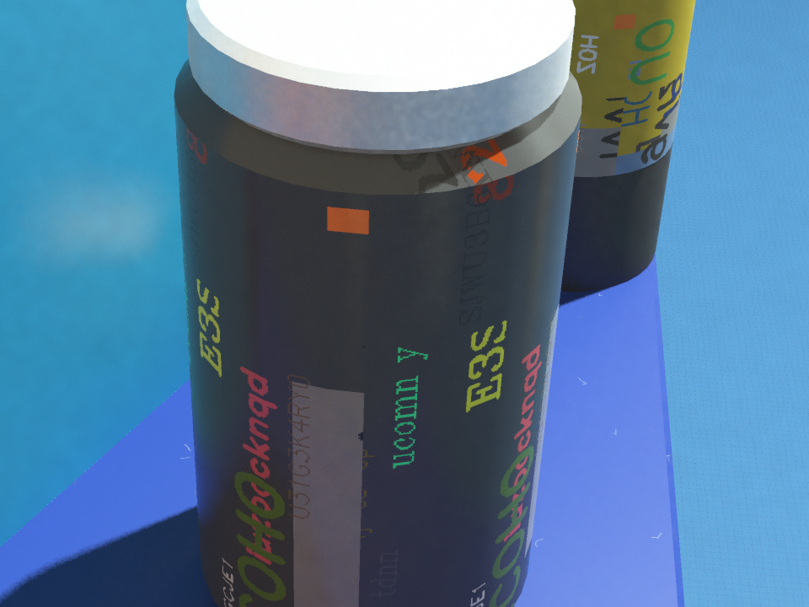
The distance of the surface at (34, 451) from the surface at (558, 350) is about 15.1 cm.
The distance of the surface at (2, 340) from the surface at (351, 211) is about 11.4 cm.
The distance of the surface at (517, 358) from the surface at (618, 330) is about 15.4 cm.
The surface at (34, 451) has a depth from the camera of 36.7 cm.
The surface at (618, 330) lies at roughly 44.7 cm from the camera.
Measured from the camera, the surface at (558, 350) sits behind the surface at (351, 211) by 17.4 cm.
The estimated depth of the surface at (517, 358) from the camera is 29.8 cm.
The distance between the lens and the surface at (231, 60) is 26.2 cm.
